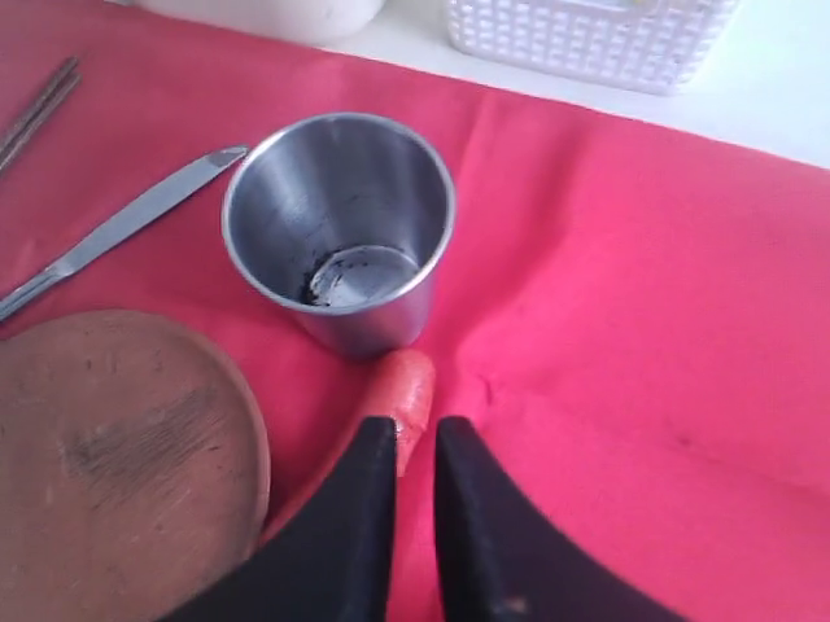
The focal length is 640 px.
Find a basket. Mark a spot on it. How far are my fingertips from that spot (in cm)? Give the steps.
Where the fingertips would meet: pixel (420, 465), depth ~ 12.0 cm
Basket: pixel (650, 46), depth ~ 29.0 cm
Ahead = object depth - fingertip depth = 29.0 - 12.0 = 17.0 cm
Right of the fingertips ~ 10.5 cm
Down from the fingertips ~ -14.2 cm
Straight-line distance = sqrt(ahead**2 + right**2 + down**2) = sqrt(17.0**2 + 10.5**2 + (-14.2)**2) = 24.5 cm
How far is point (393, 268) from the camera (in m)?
0.292
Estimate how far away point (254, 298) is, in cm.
28.7
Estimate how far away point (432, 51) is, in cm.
34.0
